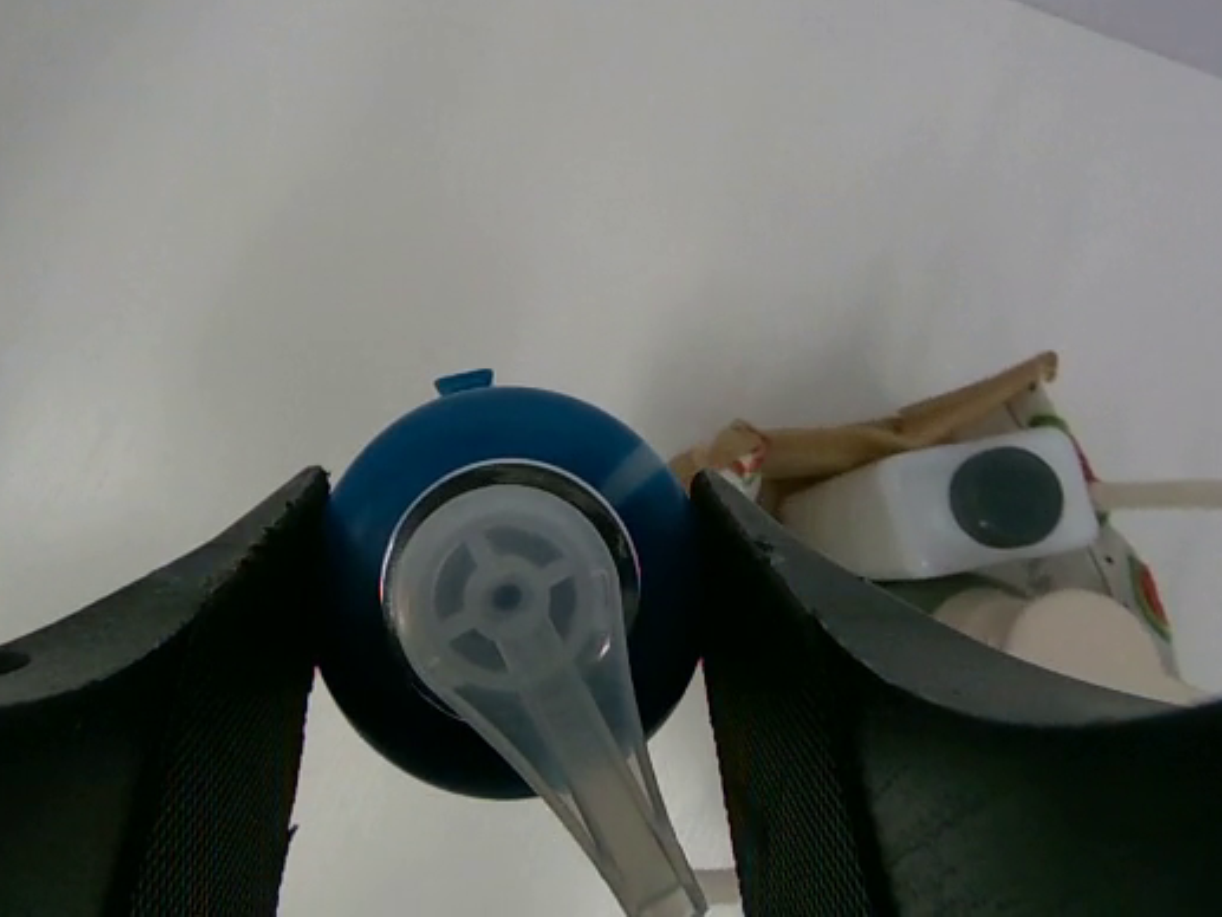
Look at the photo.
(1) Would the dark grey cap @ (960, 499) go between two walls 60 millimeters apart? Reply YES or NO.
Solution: YES.
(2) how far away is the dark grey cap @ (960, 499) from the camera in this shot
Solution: 326 millimeters.
